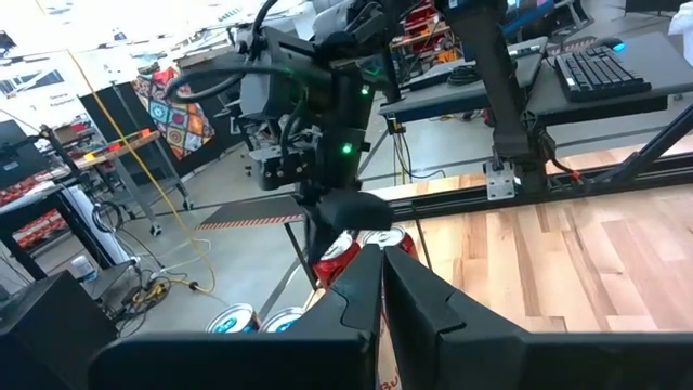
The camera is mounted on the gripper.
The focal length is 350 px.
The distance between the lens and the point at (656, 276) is 1.4 feet.
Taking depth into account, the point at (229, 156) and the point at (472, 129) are 12.9 feet apart.
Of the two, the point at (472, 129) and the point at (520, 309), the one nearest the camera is the point at (520, 309).
